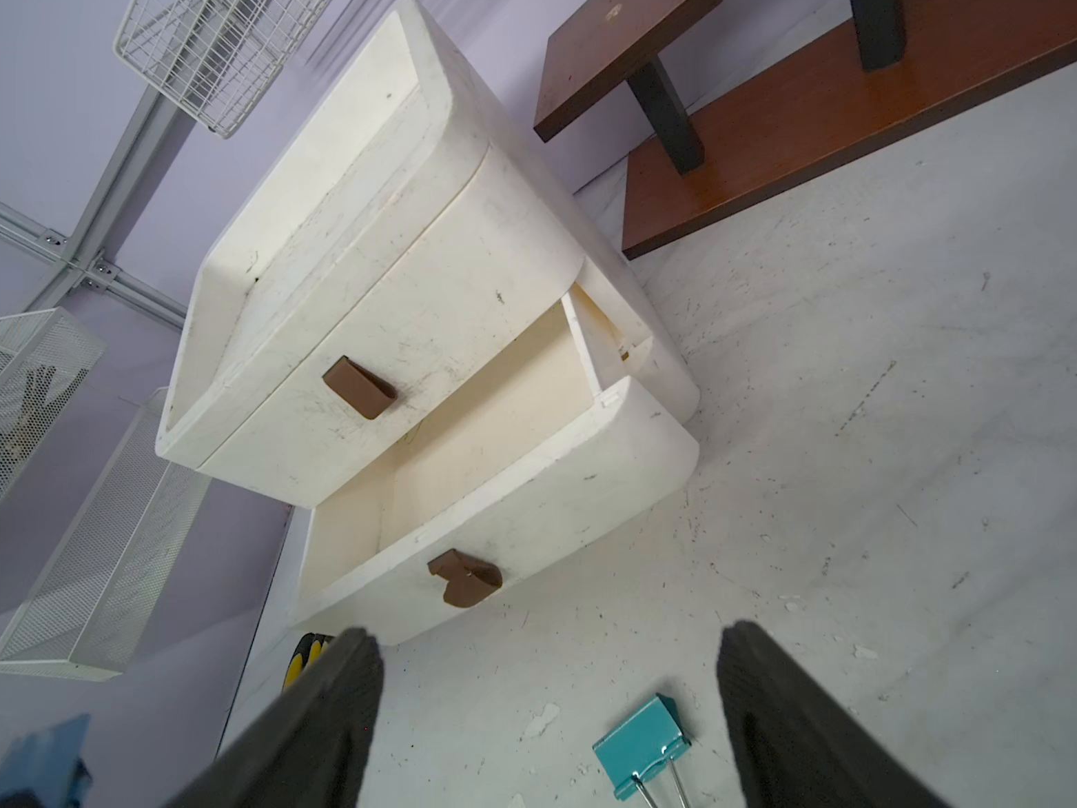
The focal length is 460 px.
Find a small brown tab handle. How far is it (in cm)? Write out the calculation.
Pixel: (471, 576)
Endpoints: (451, 549), (480, 600)
Size in pixels = sqrt((480 - 451)^2 + (600 - 549)^2) = 59 px
Actual size ≈ 3.3 cm
Depth = focal length * actual size / size in pixels = 460 * 3.3 / 59 = 25.7 cm
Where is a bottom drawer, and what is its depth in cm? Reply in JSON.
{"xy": [549, 450], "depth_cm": 22.2}
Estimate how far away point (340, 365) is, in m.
0.25
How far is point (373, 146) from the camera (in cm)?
32.8
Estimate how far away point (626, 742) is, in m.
0.26
